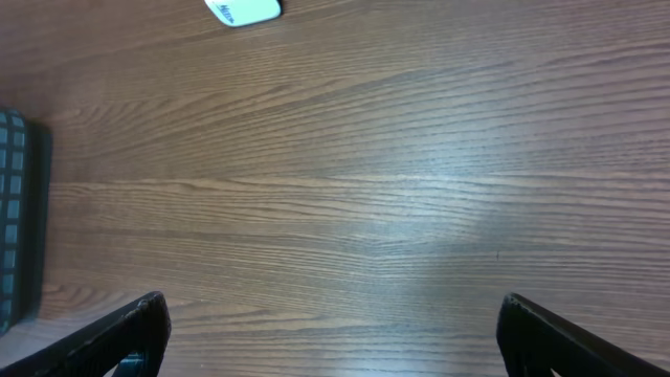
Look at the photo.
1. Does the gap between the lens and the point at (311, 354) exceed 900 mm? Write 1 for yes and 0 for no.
0
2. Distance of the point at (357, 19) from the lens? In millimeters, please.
418 mm
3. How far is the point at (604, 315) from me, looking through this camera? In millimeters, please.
316 mm
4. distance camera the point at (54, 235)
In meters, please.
0.544 m
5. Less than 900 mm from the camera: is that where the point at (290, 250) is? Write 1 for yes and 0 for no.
1
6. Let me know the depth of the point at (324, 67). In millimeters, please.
426 mm
